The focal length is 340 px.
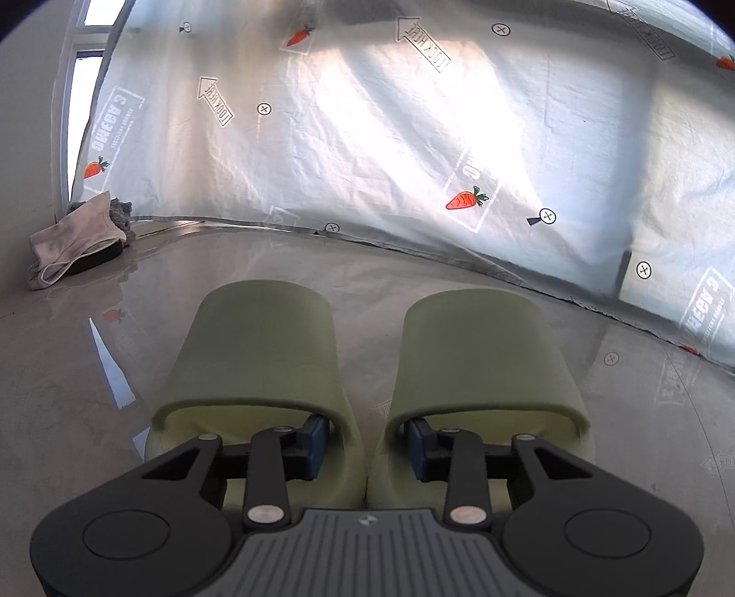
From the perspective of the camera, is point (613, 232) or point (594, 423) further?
point (613, 232)

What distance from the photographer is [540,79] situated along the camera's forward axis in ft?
1.21

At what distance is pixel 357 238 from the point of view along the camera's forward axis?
2.103 feet

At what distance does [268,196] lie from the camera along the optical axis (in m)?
0.69

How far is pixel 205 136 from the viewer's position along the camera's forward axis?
631 millimetres

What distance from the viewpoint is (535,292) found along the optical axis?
1.604 ft

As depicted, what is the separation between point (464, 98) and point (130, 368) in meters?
0.59

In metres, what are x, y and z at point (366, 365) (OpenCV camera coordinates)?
(0.001, 0.025, 0.281)

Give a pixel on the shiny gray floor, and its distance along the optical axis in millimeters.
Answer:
(643,413), 240 millimeters

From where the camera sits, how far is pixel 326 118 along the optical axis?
1.922 feet

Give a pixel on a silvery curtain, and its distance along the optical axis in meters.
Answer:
(391, 137), 0.550 meters

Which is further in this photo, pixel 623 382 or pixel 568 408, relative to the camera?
pixel 623 382

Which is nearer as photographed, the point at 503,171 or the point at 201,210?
the point at 503,171

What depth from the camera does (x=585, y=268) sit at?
476 mm

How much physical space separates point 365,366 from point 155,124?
2.336ft

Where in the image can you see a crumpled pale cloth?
(74,239)

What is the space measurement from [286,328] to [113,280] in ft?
1.40

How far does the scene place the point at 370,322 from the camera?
1.151 feet

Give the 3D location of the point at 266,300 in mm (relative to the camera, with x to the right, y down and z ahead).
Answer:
(-50, -17, 168)

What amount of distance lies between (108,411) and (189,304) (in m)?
0.18
